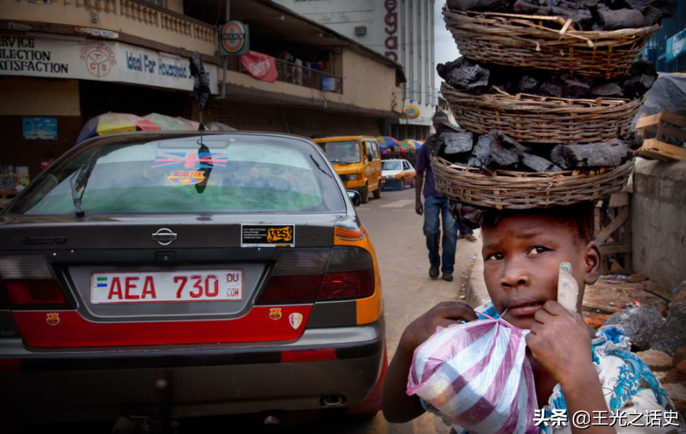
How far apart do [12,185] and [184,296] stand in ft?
36.1

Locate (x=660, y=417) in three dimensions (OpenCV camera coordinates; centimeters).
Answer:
(62, 39, 106)

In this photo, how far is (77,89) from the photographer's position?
12.7 meters

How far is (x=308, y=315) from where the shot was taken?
2334mm

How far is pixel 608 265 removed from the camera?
6554 mm

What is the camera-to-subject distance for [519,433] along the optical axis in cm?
103

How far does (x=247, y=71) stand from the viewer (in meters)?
18.9

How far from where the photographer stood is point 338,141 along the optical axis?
1746 centimetres

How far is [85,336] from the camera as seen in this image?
86.5 inches

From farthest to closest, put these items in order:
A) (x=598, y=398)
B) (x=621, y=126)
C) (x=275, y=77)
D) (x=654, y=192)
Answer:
(x=275, y=77) > (x=654, y=192) > (x=621, y=126) > (x=598, y=398)

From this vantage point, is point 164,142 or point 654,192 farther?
point 654,192

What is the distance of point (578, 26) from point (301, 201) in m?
1.74

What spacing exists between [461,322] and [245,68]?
18.6 metres

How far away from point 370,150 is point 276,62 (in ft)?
21.3

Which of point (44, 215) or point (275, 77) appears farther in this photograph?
point (275, 77)

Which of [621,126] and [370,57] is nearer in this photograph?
[621,126]

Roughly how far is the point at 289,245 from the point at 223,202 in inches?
20.0

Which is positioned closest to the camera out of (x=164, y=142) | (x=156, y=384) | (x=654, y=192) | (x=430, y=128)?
(x=156, y=384)

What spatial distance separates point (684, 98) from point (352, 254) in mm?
7163

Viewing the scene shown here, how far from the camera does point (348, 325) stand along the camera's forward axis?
239 cm

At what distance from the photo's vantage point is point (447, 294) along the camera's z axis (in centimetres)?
587

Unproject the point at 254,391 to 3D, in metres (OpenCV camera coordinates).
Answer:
(-0.37, 0.73, 2.26)

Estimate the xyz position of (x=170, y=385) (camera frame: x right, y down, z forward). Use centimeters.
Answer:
(-70, 69, 219)
